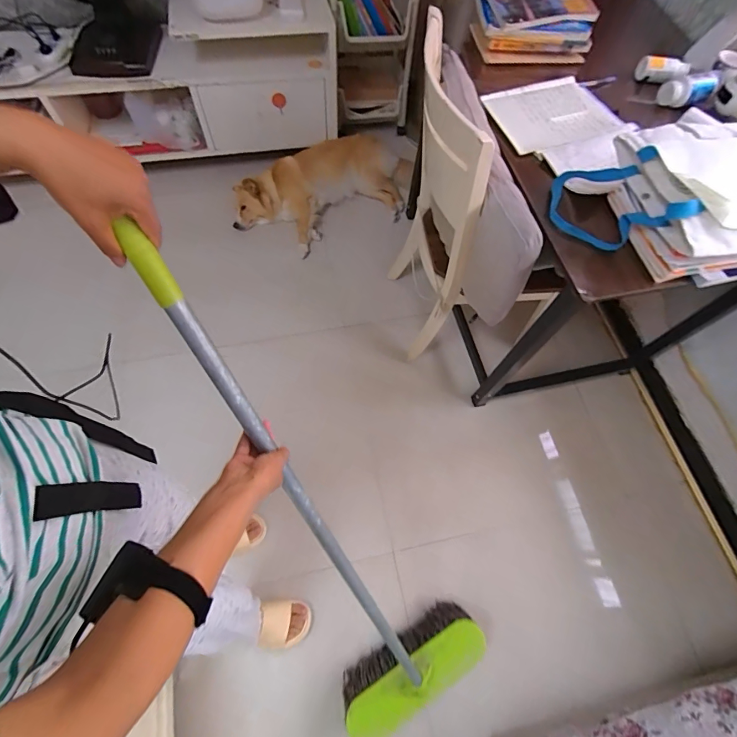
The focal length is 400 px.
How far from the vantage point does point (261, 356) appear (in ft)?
4.600

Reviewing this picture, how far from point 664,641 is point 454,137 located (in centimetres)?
150.8

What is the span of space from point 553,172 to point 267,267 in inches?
43.99

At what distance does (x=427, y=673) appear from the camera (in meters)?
0.933

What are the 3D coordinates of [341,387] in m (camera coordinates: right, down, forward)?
(-0.095, 0.064, 1.379)

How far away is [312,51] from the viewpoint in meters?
1.470

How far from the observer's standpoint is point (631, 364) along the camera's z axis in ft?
4.434

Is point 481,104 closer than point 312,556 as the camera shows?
Yes

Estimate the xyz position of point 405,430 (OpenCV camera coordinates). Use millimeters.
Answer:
(118, 199, 1273)

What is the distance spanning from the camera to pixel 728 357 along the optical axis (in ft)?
3.580

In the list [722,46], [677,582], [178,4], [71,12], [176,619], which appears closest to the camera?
[176,619]

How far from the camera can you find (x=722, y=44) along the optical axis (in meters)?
0.896

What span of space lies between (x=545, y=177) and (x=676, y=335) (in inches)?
28.79

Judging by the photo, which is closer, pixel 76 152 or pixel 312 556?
pixel 76 152

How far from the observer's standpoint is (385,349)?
145.0 cm

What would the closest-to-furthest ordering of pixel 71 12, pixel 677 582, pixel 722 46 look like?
1. pixel 722 46
2. pixel 677 582
3. pixel 71 12

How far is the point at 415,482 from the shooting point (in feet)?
3.812

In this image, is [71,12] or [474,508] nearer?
[474,508]

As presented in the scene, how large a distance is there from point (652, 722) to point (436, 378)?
3.160ft

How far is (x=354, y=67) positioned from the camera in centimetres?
183.1

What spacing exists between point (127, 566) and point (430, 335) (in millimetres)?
1023

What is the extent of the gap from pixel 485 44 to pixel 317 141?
2.872ft

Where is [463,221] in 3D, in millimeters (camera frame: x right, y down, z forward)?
(213, -329, 895)
